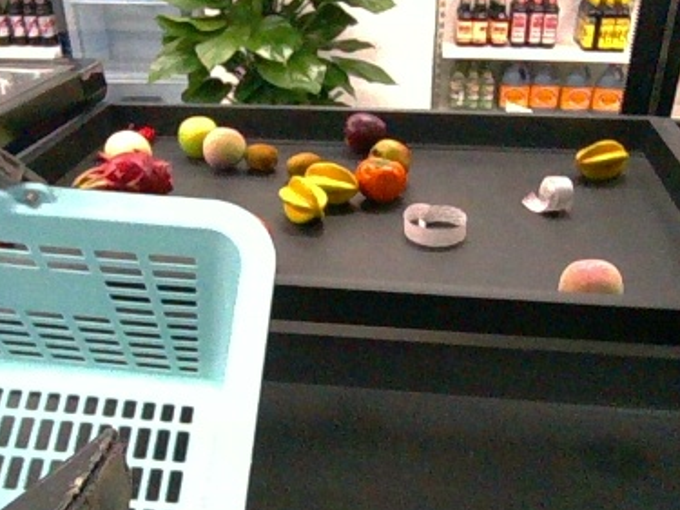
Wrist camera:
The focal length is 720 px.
What distance separates the yellow oval fruit at pixel (332, 178) from the camera (inches)? Tell me briefly.
Looks like 49.1 inches.
Estimate the extra distance from the camera to the spot at (537, 224) compared with the spot at (240, 305). Answer in inches. Tell me briefly.
That's about 33.4 inches.
In this picture, how far from the camera is the spot at (236, 418) (inches)? Tell me briefly.
Close to 12.7 inches.
From the camera's point of view, is the basket at pixel (4, 240) or the spot at (664, 211) farther away? Tell me briefly.
The spot at (664, 211), it's more distant.
Please tell me whether the spot at (410, 144) or the spot at (171, 372) is farther from the camera. Tell me briefly.
That's the spot at (410, 144).
Quick one: depth of the spot at (124, 255) (inches)? Tell me briefly.
Depth: 15.5 inches.
Q: distance between the basket at pixel (4, 240) and the yellow oval fruit at pixel (332, 178) (inches)? Tell me briefly.
It comes to 34.7 inches.
